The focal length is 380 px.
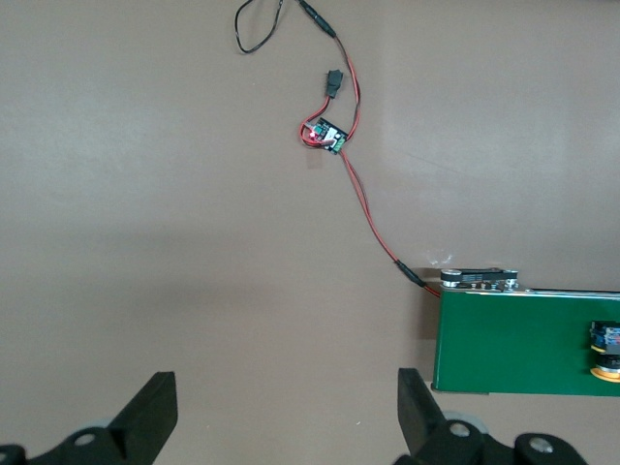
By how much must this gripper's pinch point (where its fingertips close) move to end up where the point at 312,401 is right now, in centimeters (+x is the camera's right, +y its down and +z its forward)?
(0.9, 21.0, 45.3)

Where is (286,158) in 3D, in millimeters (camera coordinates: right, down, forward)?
(-40, -118, 566)

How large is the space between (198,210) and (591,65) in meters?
0.626

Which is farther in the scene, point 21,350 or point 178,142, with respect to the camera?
point 21,350

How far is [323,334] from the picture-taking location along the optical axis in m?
0.602

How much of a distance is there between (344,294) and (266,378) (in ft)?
0.619

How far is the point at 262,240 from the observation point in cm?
58.2

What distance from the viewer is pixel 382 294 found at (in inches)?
23.42

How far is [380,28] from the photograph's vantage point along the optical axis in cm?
54.3

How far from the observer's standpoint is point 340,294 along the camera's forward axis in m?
0.594

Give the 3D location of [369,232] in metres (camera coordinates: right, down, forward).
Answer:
(0.087, -0.007, 0.582)

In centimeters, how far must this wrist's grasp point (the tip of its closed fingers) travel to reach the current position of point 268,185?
43.4

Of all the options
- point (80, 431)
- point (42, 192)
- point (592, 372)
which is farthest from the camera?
point (42, 192)

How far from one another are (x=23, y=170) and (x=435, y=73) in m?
0.635

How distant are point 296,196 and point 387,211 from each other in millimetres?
140

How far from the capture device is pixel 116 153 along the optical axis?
0.562 meters

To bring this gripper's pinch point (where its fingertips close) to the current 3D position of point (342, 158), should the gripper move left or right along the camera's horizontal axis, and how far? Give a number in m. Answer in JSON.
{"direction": "right", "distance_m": 0.055}

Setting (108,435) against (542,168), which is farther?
(542,168)

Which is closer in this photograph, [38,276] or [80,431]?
[80,431]

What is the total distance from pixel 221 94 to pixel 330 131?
0.171 metres

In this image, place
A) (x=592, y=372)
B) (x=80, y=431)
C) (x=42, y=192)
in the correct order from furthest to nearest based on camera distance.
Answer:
(x=42, y=192), (x=592, y=372), (x=80, y=431)

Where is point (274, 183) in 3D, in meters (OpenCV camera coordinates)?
(-0.058, -0.081, 0.571)

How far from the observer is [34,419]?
0.615 m

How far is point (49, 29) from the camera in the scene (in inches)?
21.18

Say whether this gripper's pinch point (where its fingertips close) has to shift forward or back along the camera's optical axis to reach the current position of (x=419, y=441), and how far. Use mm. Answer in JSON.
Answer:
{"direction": "back", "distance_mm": 45}

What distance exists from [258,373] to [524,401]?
446mm

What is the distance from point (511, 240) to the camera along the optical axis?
0.585m
